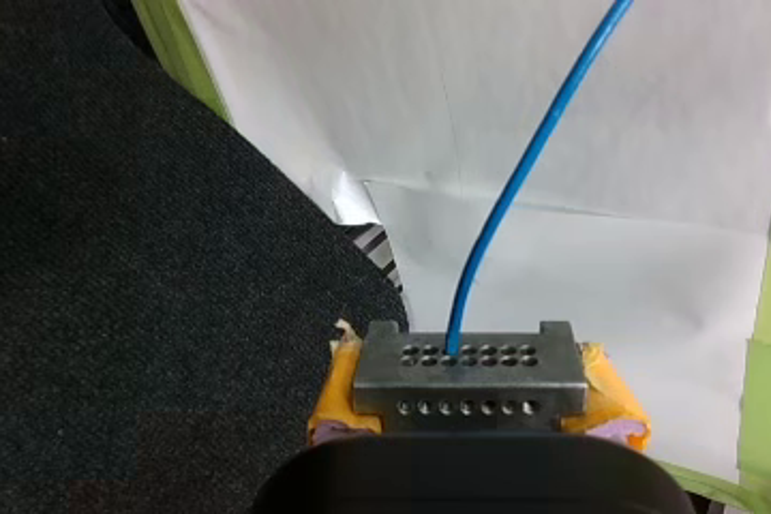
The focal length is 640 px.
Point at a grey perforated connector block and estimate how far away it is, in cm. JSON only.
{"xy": [508, 386], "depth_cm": 11.5}
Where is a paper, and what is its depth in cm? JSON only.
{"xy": [652, 283], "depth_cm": 36.4}
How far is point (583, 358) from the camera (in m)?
0.12
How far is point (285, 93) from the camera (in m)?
0.44
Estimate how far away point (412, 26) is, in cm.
36.1
